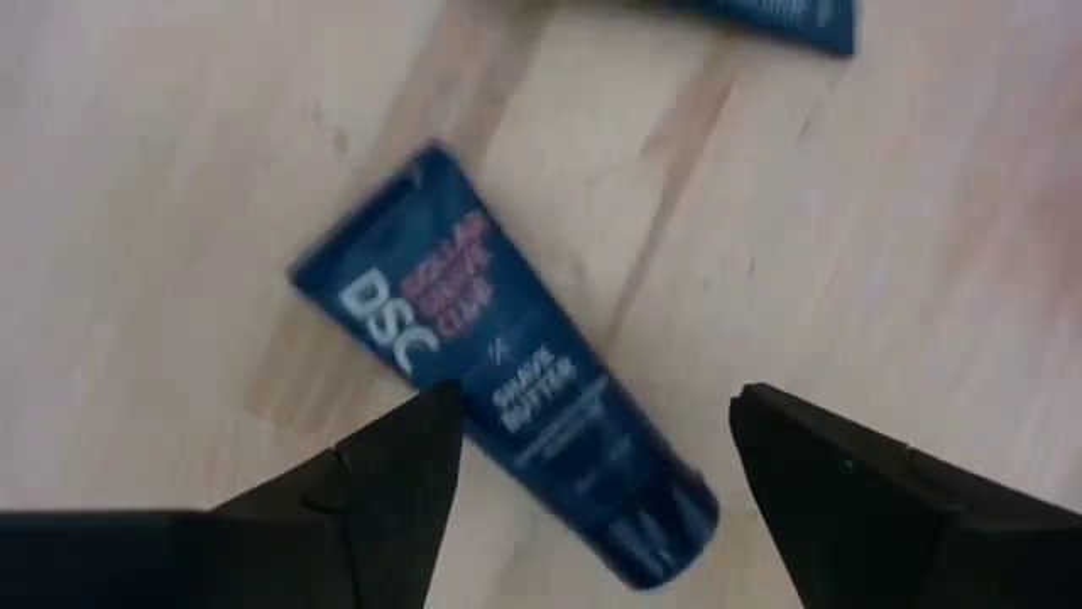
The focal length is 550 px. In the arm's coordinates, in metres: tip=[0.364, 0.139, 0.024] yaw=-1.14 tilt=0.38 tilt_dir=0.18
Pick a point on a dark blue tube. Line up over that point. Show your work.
Dark blue tube: at (506, 381)
Where the gripper would land: (593, 398)
Offset right in the image: about -0.017 m
Offset up in the image: about 0.003 m
Image right, in the arm's axes = (cos(yaw), sin(yaw)) = (cos(-1.14), sin(-1.14)) = (0.418, -0.909)
Image up, in the arm's axes = (-sin(yaw), cos(yaw)) = (0.909, 0.418)
Move = offset right * image right + offset up * image up = -0.017 * (0.418, -0.909) + 0.003 * (0.909, 0.418) = (-0.004, 0.017) m
Goal = tip + move = (0.364, 0.139) + (-0.004, 0.017) = (0.360, 0.156) m
Distance to move = sqrt((-0.004)^2 + 0.017^2) = 0.017 m
Lined up before the move (within 0.02 m)? 0.017 < 0.02, so yes
